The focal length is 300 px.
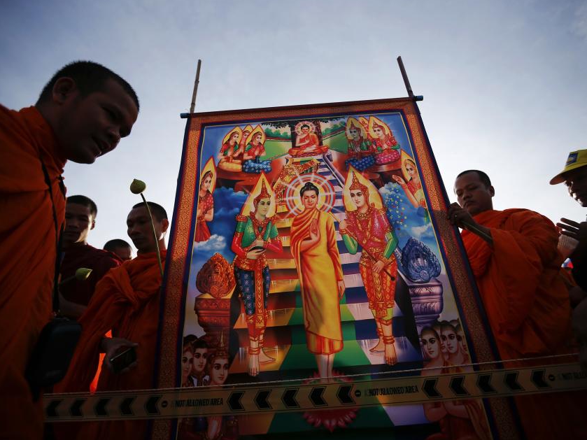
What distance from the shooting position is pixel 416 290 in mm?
2341

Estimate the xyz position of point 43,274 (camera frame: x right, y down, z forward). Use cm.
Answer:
(-97, 21, 119)

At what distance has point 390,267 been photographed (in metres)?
2.44

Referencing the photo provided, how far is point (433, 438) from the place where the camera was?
6.25 ft

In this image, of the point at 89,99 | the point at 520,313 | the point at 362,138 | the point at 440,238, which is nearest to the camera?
the point at 89,99

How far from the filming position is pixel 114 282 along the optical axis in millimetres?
2666

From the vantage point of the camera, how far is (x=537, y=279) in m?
2.15

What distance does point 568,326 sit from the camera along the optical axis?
6.88 ft

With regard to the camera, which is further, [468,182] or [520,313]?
[468,182]

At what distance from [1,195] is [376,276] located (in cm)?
223

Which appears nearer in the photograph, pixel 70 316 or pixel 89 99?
pixel 89 99

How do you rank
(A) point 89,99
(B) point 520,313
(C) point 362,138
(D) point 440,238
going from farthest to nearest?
1. (C) point 362,138
2. (D) point 440,238
3. (B) point 520,313
4. (A) point 89,99

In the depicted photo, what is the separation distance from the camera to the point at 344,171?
2.91 meters

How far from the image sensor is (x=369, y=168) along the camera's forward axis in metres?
2.90

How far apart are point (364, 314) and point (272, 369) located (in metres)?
0.80

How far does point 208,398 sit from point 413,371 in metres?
1.32

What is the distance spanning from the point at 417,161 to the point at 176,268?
2427mm

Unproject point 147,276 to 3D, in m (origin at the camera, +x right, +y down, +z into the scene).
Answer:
(-1.32, 0.51, 2.73)

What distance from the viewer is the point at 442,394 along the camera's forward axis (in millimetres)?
1768

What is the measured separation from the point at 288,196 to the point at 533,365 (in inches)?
88.9

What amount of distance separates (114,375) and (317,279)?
1752mm

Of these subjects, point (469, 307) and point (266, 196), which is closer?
point (469, 307)

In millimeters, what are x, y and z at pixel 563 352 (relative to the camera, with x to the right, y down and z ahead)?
(1923, 945, 2086)
